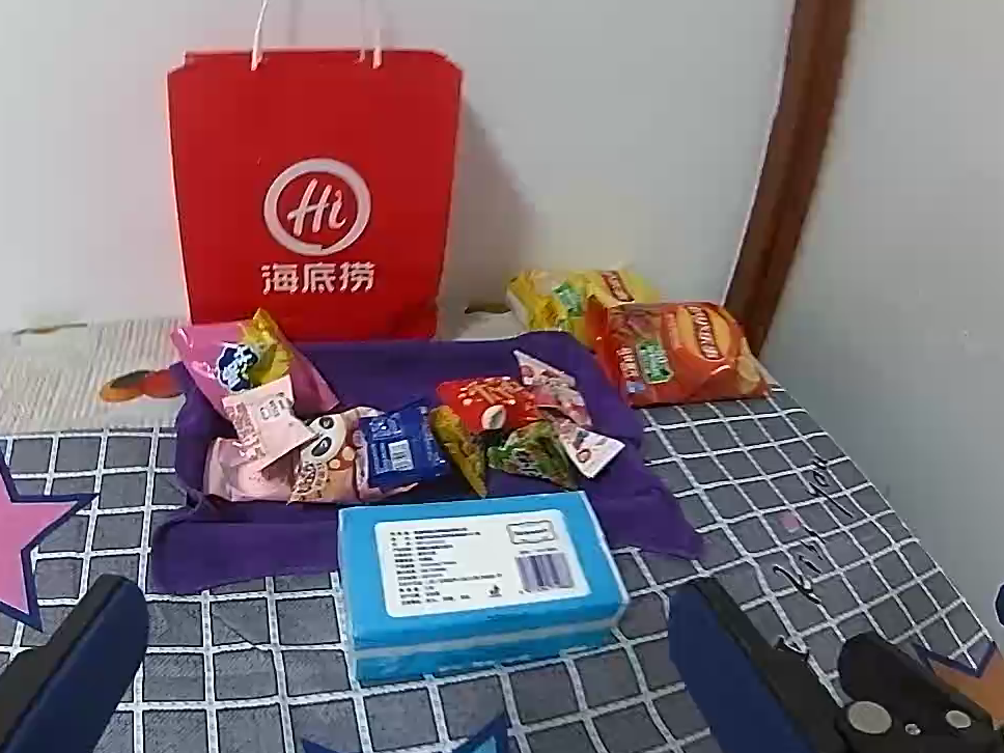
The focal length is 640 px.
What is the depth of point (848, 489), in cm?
49.7
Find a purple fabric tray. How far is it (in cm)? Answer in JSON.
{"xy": [208, 544], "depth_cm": 37.8}
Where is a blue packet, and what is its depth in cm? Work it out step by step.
Location: (405, 455)
Endpoints: (389, 413), (413, 483)
Size in pixels = √((413 - 389)² + (483 - 413)²) = 74 px
Real size ≈ 5.0 cm
Distance = focal length · real size / size in pixels = 640 · 5.0 / 74 = 43.2 cm
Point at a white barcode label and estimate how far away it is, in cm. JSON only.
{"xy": [468, 562], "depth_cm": 34.7}
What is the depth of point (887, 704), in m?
0.110
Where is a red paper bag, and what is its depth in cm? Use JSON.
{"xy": [312, 165], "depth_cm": 46.7}
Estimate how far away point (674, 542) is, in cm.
42.7
